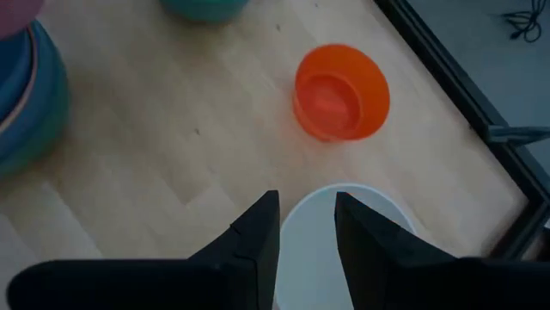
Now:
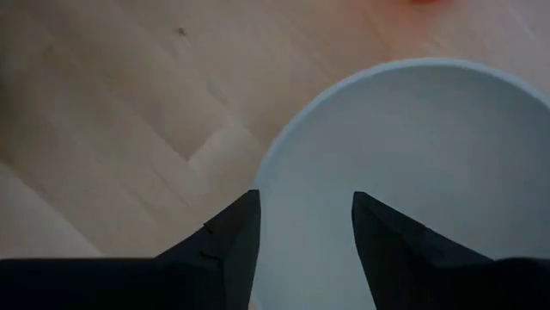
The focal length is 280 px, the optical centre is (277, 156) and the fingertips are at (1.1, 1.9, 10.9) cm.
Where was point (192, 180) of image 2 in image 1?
[187, 218]
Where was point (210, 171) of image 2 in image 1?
[199, 214]
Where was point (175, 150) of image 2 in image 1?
[178, 197]
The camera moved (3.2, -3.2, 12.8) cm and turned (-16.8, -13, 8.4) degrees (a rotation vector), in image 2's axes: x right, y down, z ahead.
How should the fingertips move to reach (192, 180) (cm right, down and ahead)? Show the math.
In image 1: (187, 218)
Lens distortion: small
Corrected for the turn = (187, 218) rotated by (16.8, 13, -8.4) degrees = (258, 141)
Shift in x = 258 − 192 = 66 px
Pixels from centre = 258 − 277 = -19 px
Depth = (focal length × move right − pixels from centre × move ahead) / shift = (280 × 3.2 − (-19) × 12.8) / 66 = (896 − (-243.2)) / 66 = 1139.2 / 66 = 17.3 cm
Right of the camera = (x − centre x) × depth / focal length = (192 − 277) × 17.3 / 280 = -5.3 cm
Down from the camera = (y − centre y) × depth / focal length = (180 − 156) × 17.3 / 280 = 1.5 cm
From the fingertips = (right, down, depth) − fingertips = (-5.3, 1.5, 17.3) − (1.1, 1.9, 10.9) = (-6.4, -0.4, 6.4) cm
Would the fingertips close on that exact spot? no
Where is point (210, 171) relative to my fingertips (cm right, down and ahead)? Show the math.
In image 1: (199, 214)
Lens distortion: small
Corrected for the turn = (199, 214) rotated by (16.8, 13, -8.4) degrees = (268, 136)
Shift in x = 268 − 210 = 58 px
Pixels from centre = 268 − 277 = -9 px
Depth = (focal length × move right − pixels from centre × move ahead) / shift = (280 × 3.2 − (-9) × 12.8) / 58 = (896 − (-115.2)) / 58 = 1011.2 / 58 = 17.4 cm
Right of the camera = (x − centre x) × depth / focal length = (210 − 277) × 17.4 / 280 = -4.2 cm
Down from the camera = (y − centre y) × depth / focal length = (171 − 156) × 17.4 / 280 = 0.9 cm
From the fingertips = (right, down, depth) − fingertips = (-4.2, 0.9, 17.4) − (1.1, 1.9, 10.9) = (-5.3, -1.0, 6.5) cm
Would the fingertips close on that exact spot? no
